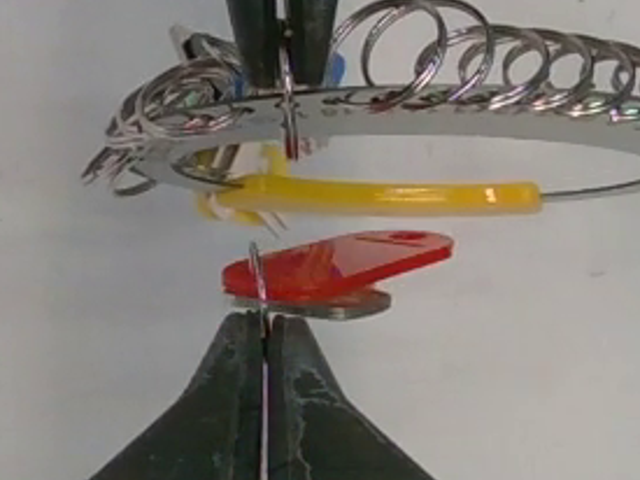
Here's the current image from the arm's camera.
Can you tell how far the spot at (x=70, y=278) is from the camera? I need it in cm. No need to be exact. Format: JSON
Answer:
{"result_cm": 36}
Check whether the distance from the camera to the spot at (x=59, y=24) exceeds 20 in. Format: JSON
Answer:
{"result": false}
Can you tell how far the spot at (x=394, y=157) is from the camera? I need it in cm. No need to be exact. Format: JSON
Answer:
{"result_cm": 32}
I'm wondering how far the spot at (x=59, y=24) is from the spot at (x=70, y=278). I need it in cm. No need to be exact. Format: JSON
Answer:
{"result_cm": 9}
